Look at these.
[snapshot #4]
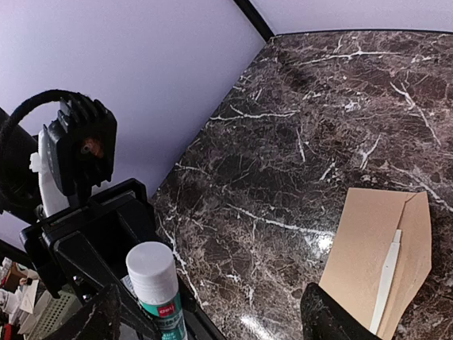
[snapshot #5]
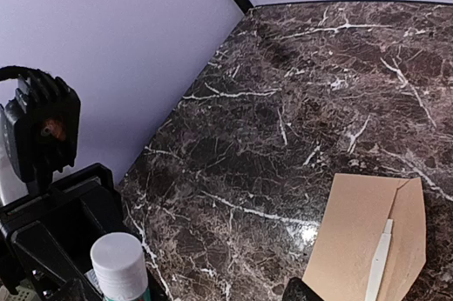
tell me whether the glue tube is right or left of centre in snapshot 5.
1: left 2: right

1: left

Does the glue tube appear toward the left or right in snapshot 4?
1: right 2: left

2: left

